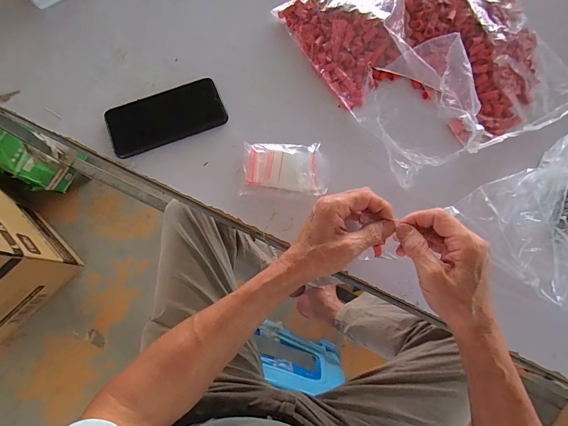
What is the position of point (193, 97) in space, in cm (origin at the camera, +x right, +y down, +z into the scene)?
(-12.7, -16.2, 44.0)

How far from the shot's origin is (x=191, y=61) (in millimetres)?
477

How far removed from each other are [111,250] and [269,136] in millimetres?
989

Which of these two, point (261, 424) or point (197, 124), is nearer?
point (261, 424)

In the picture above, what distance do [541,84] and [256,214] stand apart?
45.9 cm

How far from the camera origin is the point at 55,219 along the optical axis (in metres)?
1.22

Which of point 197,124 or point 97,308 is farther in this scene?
point 97,308

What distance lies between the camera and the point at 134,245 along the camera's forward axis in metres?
1.16

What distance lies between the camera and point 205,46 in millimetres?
486

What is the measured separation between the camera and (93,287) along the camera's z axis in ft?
3.77

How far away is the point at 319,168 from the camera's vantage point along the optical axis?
42.1 cm

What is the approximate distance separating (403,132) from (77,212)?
1255 mm

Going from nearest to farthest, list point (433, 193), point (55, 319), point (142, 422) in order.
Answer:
point (142, 422) → point (433, 193) → point (55, 319)

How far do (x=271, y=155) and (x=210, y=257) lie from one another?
10.04 inches

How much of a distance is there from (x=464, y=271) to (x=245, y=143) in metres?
0.30

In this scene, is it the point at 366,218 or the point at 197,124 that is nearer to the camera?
the point at 366,218

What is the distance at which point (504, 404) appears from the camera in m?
0.28

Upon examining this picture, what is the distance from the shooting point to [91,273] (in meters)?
1.16

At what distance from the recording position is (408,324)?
26.28 inches

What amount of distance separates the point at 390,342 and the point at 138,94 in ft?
2.20

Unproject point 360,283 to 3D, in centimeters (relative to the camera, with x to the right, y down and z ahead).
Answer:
(9.6, 8.8, 39.4)

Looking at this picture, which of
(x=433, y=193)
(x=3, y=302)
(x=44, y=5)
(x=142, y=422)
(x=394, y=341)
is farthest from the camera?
(x=3, y=302)

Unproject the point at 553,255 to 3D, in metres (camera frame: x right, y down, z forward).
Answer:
(0.315, 0.050, 0.366)
